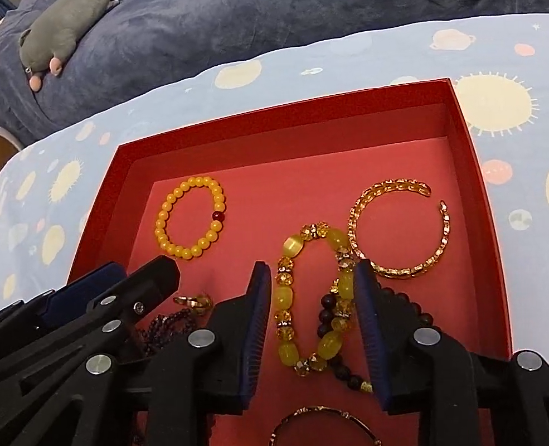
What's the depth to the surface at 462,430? Its depth is about 1.9in.
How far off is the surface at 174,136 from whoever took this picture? Around 9.1in.
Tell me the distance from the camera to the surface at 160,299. Around 5.9in.
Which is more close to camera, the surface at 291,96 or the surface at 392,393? The surface at 392,393 is closest.
